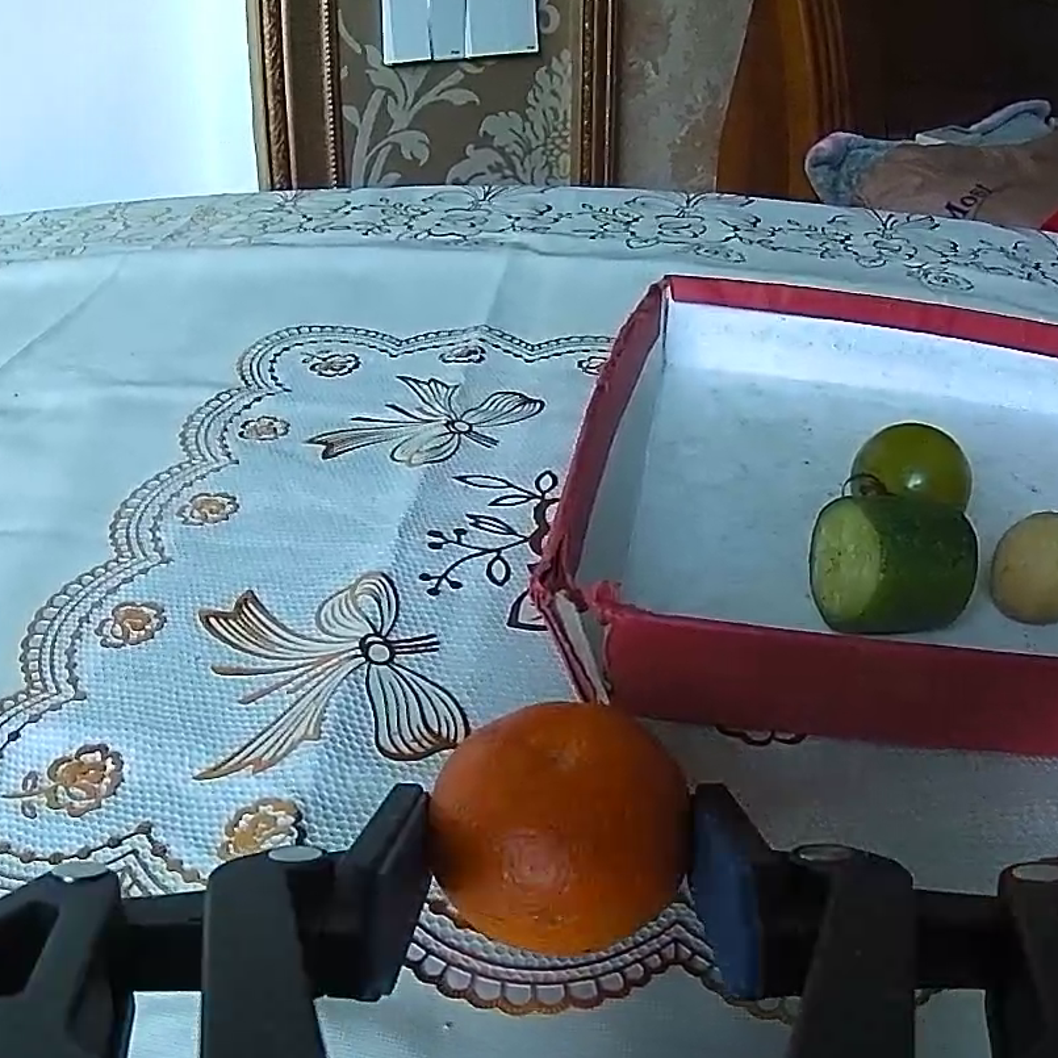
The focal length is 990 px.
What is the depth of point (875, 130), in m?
1.165
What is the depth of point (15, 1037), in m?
0.060
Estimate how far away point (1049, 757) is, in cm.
19.6
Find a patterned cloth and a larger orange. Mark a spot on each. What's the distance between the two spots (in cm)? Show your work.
Patterned cloth: pixel (126, 535), depth ≈ 26.4 cm
Larger orange: pixel (557, 808), depth ≈ 13.5 cm
Gap in the image plane ≈ 13.1 cm
Depth gap = 26.4 - 13.5 = 12.9 cm
Distance = sqrt(gap in the image plane^2 + depth gap^2) = sqrt(13.1^2 + 12.9^2) = 18.4 cm
